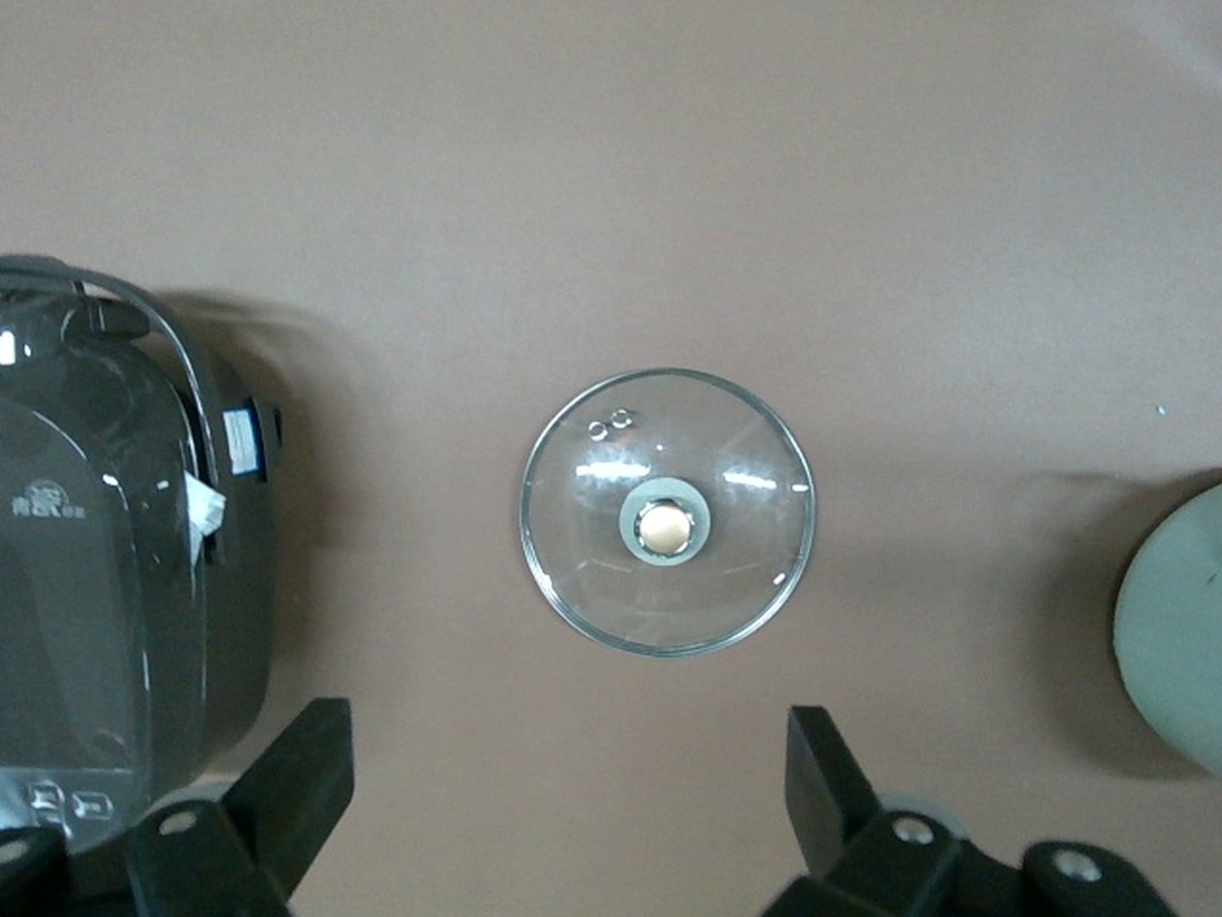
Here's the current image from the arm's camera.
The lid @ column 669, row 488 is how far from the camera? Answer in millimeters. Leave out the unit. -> 571
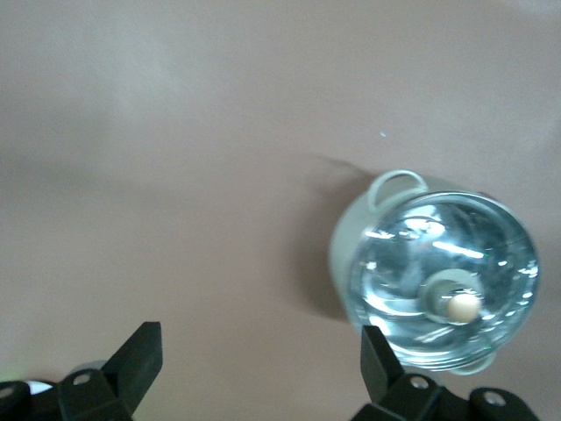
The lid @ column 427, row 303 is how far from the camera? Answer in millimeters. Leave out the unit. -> 386
